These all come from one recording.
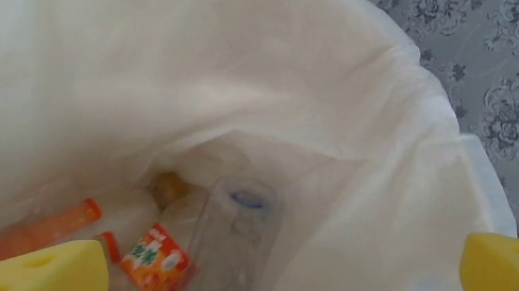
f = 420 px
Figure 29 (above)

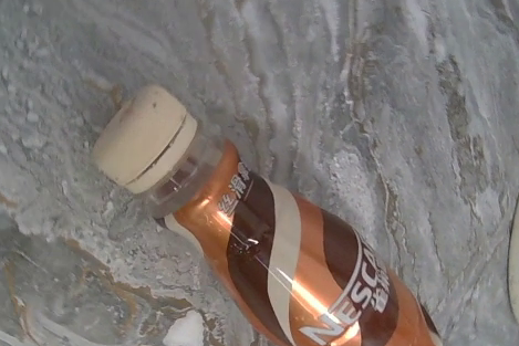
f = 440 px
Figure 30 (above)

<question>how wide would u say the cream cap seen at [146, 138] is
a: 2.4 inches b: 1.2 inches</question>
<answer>b</answer>
